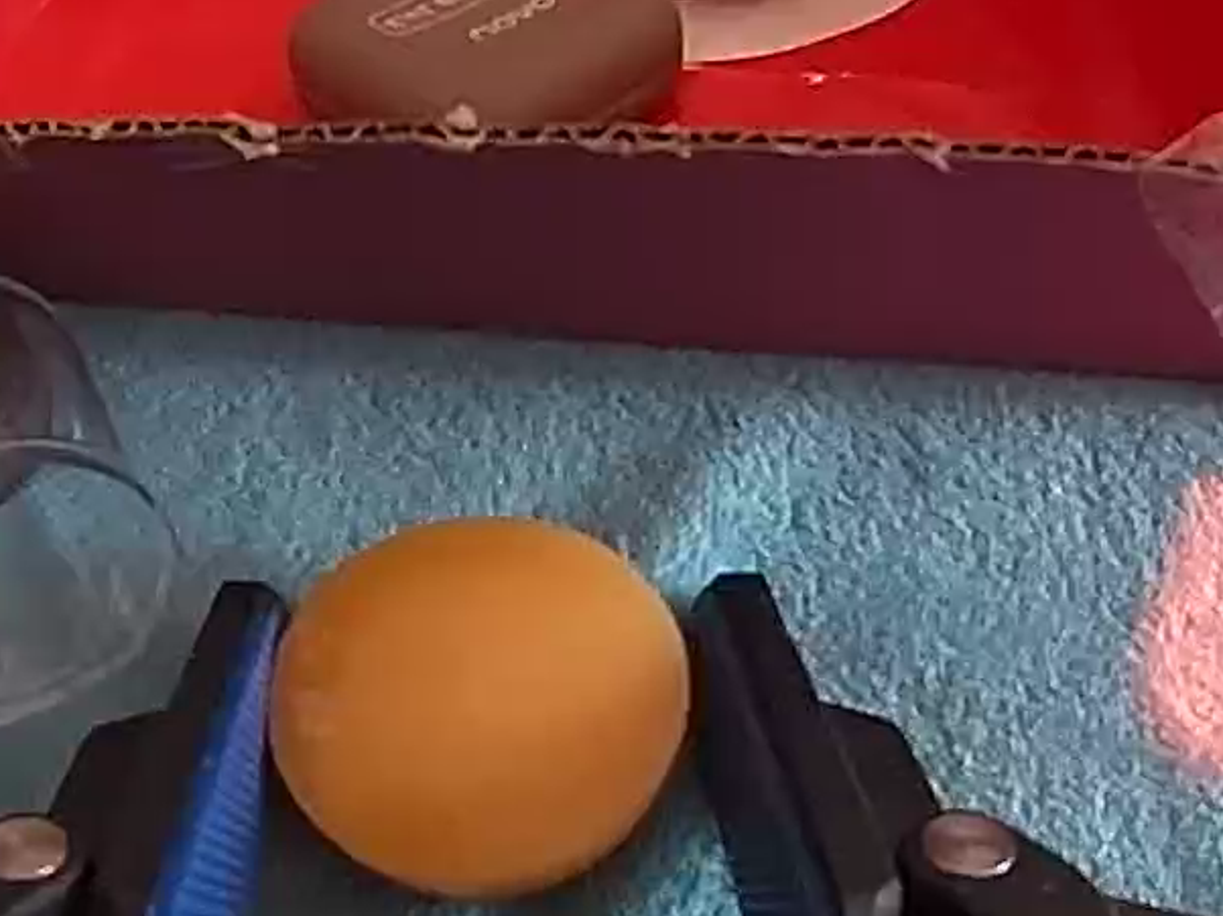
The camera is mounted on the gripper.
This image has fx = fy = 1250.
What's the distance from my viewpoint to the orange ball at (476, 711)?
About 10.0 centimeters
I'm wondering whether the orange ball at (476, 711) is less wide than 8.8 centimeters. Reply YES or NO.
YES
